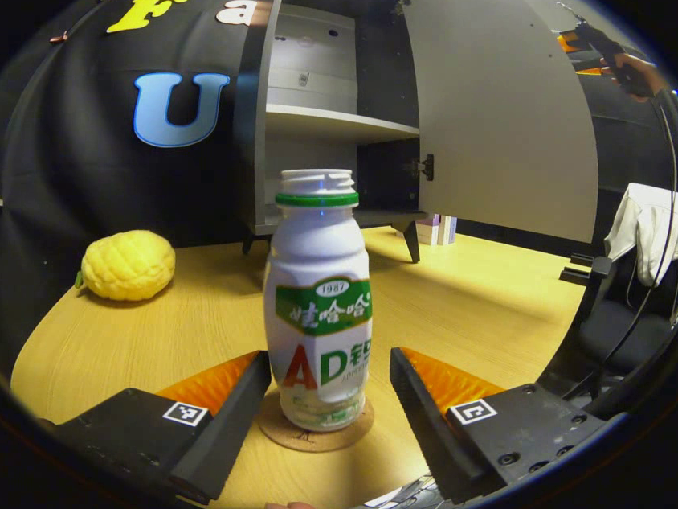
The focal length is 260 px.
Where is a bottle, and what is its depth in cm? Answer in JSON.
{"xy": [316, 266], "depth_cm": 10.4}
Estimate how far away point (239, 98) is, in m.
0.507
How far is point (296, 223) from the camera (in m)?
0.109
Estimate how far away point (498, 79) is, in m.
0.309
